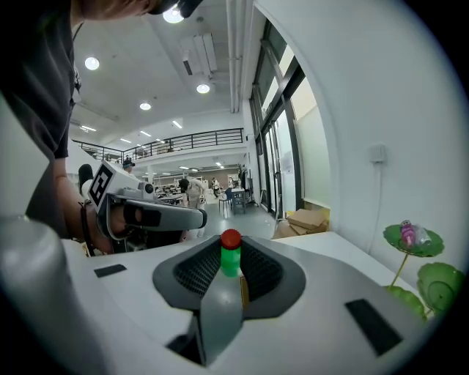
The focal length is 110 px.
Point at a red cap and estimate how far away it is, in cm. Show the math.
Location: (230, 237)
Edge pixels: (230, 229), (230, 250)
Apparent span = 250 - 229 = 21 px
Physical span ≈ 2.0 cm
Depth = focal length * physical span / apparent span = 110 * 2.0 / 21 = 10.5 cm
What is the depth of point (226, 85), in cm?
411.0
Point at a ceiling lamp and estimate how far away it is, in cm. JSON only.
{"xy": [202, 88], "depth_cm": 361.3}
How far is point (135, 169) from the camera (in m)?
5.212
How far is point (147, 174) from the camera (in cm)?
552.3
